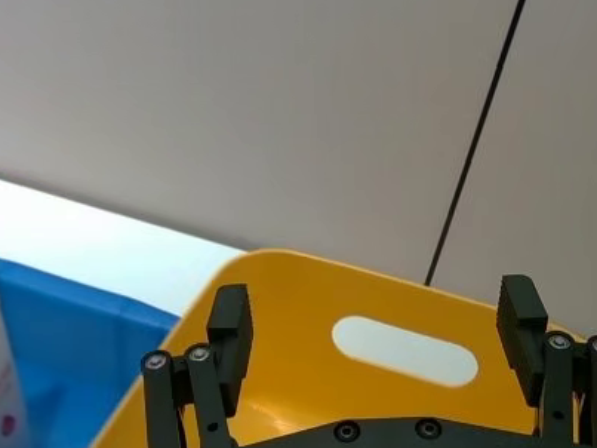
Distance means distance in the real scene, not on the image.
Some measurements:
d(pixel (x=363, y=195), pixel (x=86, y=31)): 227 millimeters
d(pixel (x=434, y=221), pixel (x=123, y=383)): 237 millimeters
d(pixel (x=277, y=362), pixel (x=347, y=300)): 68 millimeters
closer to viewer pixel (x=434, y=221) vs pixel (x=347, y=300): pixel (x=347, y=300)
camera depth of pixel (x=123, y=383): 338 millimeters
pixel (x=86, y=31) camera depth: 424 millimeters
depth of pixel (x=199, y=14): 389 millimeters
